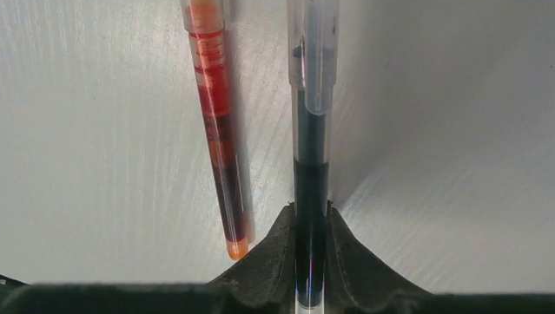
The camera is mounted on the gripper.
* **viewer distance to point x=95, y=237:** 20.6 centimeters
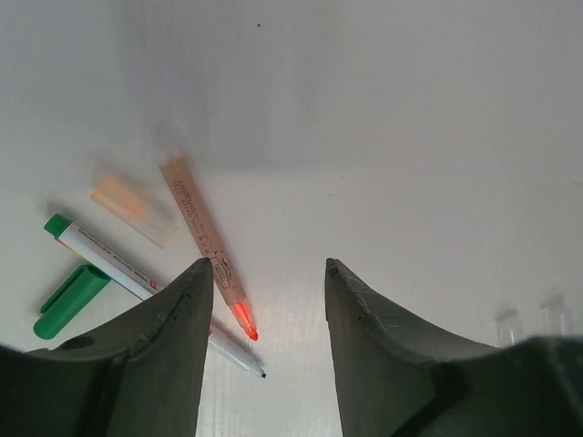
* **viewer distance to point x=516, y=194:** 21.7 centimeters
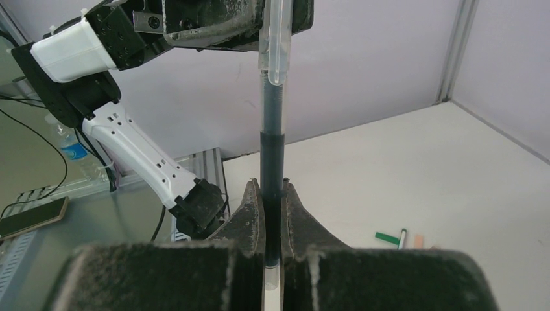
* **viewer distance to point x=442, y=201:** 58.0 centimeters
